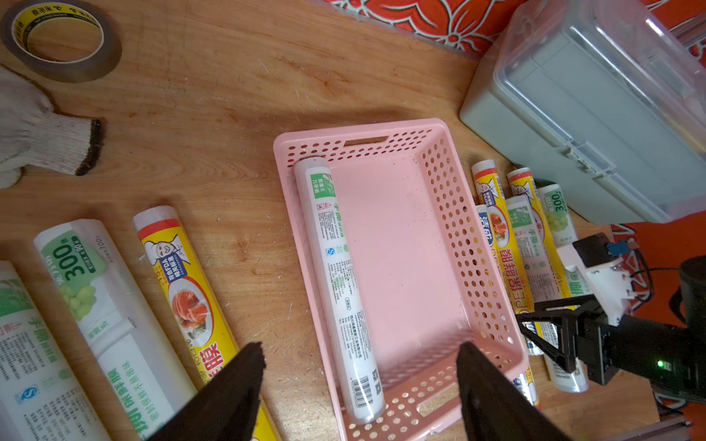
Input: Is the shallow pink perforated plastic basket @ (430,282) positioned to the left or right of the gripper in this frame?
Output: right
Input: Along the approach axis, how far is the shallow pink perforated plastic basket ahead of the jaws?
Output: 9.5 inches
